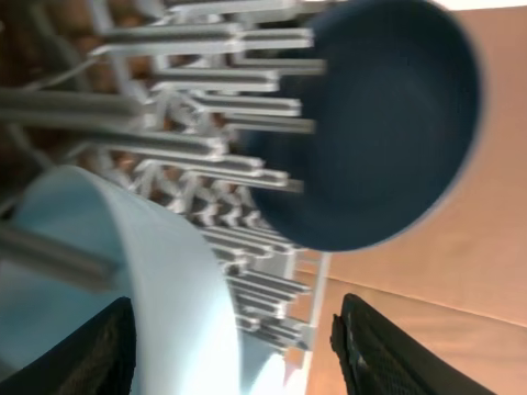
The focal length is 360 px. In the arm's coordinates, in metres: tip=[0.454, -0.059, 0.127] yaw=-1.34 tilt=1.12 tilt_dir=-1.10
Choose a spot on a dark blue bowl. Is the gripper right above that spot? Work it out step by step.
Dark blue bowl: pixel (378, 121)
Going straight down, the gripper lands at: (85, 284)
Offset right in the picture ≈ 0.239 m
Offset up in the picture ≈ 0.053 m
Picture right, in the arm's axes = (cos(yaw), sin(yaw)) = (cos(-1.34), sin(-1.34)) = (0.229, -0.973)
Picture up, in the arm's axes = (-sin(yaw), cos(yaw)) = (0.973, 0.229)
Move = offset right · picture right + offset up · picture up = 0.239 · (0.229, -0.973) + 0.053 · (0.973, 0.229) = (0.106, -0.220) m
Goal = tip + move = (0.454, -0.059) + (0.106, -0.220) = (0.560, -0.279) m
Distance to move = √(0.106² + (-0.220)²) = 0.244 m
Lined up (within 0.02 m)? 0.244 ≥ 0.02, so no
